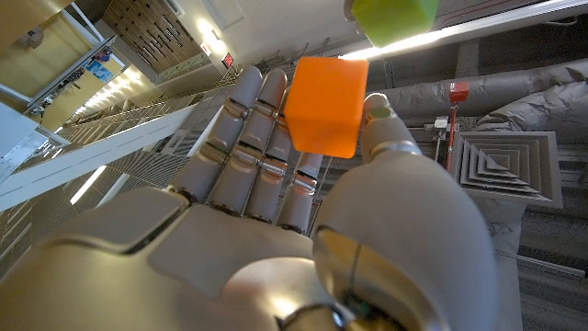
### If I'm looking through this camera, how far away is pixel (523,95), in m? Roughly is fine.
Depth: 1.81 m.

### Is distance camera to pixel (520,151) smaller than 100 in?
Yes

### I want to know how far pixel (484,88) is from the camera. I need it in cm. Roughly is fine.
Around 196 cm.

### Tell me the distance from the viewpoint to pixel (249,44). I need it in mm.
I'd say 4727 mm.

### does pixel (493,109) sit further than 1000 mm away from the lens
Yes

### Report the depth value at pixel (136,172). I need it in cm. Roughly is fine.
Maybe 432 cm.

